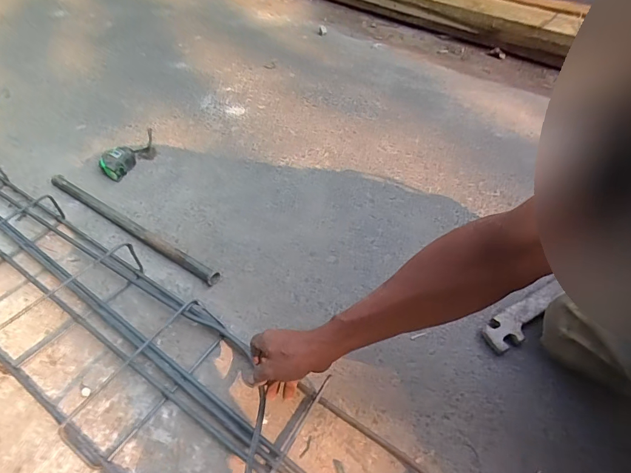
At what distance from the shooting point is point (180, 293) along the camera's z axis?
2.262 feet

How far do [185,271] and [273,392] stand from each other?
302mm

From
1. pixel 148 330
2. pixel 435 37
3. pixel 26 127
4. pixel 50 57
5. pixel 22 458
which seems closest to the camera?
pixel 22 458

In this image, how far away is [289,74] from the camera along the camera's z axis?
1.19 m

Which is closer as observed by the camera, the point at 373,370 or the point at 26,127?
the point at 373,370

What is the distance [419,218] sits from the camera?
78.9 centimetres

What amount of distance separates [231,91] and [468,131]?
0.67 metres

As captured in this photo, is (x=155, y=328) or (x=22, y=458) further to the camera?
(x=155, y=328)

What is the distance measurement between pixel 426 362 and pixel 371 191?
38.9cm

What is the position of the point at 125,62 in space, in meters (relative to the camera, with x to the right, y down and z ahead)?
(-0.605, -0.555, 1.239)

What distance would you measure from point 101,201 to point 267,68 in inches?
26.68

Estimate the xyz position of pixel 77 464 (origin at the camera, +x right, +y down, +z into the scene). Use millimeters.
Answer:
(-310, 298, 507)

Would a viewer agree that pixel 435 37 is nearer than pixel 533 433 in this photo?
No

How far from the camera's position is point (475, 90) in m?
1.17

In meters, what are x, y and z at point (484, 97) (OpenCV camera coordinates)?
(0.497, -0.409, 1.142)

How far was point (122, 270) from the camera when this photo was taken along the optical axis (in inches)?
28.01

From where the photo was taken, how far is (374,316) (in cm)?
43.1

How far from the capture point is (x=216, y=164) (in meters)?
0.91

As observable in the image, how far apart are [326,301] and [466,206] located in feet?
1.24

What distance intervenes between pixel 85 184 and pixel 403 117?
802 millimetres

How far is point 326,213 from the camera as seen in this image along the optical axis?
80.5 cm

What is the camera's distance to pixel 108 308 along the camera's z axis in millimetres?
662

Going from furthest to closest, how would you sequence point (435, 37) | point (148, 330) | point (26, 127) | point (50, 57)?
point (435, 37), point (50, 57), point (26, 127), point (148, 330)
